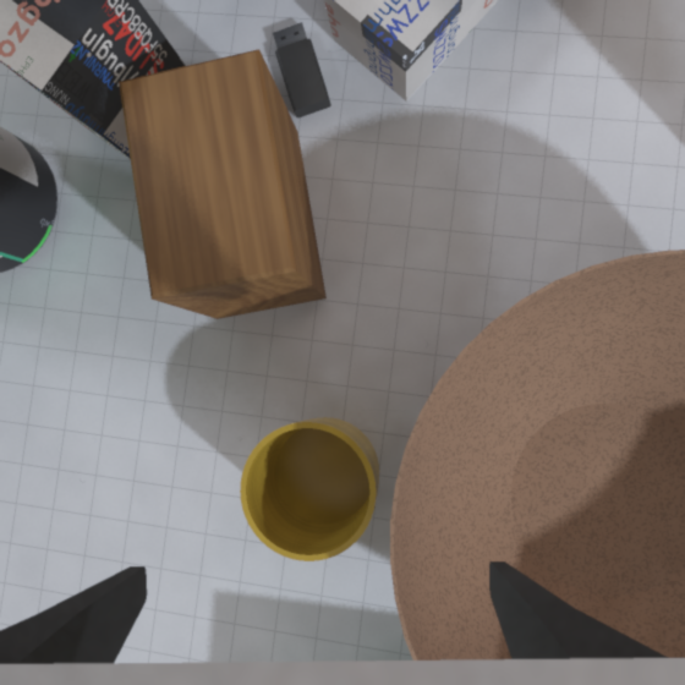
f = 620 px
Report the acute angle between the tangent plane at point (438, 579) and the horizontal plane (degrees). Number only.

61

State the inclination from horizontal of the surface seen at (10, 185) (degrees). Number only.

90

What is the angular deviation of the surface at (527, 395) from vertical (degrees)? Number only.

43

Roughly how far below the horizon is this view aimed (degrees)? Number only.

83

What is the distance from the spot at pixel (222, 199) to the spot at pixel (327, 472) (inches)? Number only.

4.8

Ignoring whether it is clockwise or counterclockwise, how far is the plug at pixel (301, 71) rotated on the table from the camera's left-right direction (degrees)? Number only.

73

